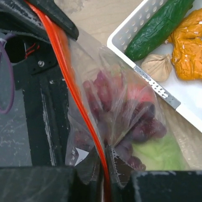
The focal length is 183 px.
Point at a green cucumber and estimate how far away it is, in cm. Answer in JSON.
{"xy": [156, 25], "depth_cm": 28.4}
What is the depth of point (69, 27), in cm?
10.3
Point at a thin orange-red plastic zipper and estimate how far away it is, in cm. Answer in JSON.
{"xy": [70, 80], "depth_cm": 9.7}
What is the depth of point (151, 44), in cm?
29.1
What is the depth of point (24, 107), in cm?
39.6
